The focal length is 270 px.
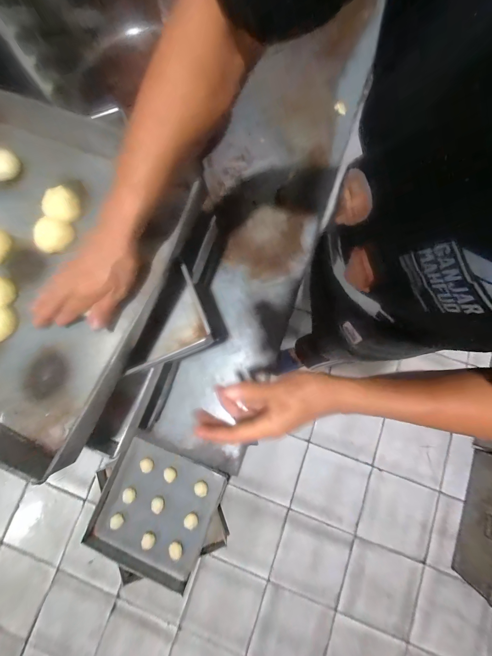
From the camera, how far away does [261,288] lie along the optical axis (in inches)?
26.14

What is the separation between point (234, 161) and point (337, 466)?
141.2 centimetres

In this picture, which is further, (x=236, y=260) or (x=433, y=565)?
(x=433, y=565)

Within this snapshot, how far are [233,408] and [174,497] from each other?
1074 mm

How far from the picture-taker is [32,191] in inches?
17.48

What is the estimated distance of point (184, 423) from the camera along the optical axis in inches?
23.63

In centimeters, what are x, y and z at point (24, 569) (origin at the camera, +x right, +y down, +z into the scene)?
(-105.1, 114.9, 127.5)

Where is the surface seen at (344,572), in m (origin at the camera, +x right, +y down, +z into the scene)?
(0.455, 1.125, 1.237)

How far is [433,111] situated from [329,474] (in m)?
1.455

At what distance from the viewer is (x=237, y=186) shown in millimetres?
726

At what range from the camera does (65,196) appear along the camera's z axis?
411 mm

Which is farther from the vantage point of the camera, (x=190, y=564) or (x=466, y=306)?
(x=190, y=564)

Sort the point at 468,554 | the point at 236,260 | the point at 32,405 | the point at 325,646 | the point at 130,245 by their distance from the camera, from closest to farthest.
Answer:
1. the point at 130,245
2. the point at 32,405
3. the point at 236,260
4. the point at 468,554
5. the point at 325,646

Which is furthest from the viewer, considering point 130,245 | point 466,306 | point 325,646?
point 325,646

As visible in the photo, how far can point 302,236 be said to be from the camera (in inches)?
26.53

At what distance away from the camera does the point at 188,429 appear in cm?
59.8

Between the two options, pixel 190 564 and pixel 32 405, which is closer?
pixel 32 405

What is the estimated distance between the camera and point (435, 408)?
302 millimetres

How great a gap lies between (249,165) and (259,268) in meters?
0.300

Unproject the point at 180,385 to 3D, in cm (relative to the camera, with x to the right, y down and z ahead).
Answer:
(-15.1, 13.1, 61.7)

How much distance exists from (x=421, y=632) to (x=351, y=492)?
0.538 m

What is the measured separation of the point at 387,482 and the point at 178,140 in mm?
1594

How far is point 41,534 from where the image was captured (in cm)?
133.6
